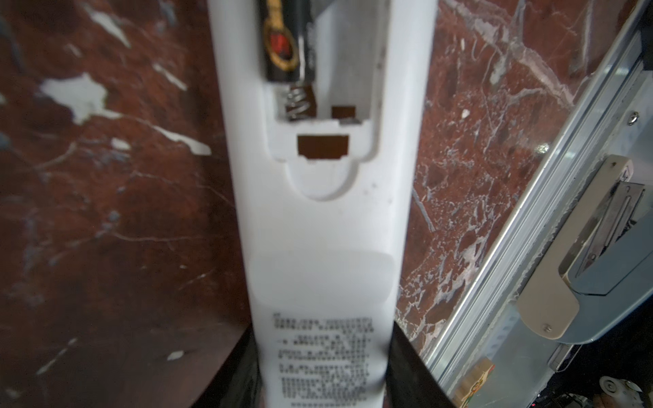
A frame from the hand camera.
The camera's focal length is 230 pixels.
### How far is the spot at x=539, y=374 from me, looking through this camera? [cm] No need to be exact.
approx. 42 centimeters

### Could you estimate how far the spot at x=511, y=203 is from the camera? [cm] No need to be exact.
approx. 16 centimeters

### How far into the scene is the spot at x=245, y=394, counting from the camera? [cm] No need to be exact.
approx. 7 centimeters

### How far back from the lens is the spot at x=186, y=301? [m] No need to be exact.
approx. 0.08 meters

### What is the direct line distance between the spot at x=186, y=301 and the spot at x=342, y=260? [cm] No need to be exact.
approx. 6 centimeters

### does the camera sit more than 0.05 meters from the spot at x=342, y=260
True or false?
true

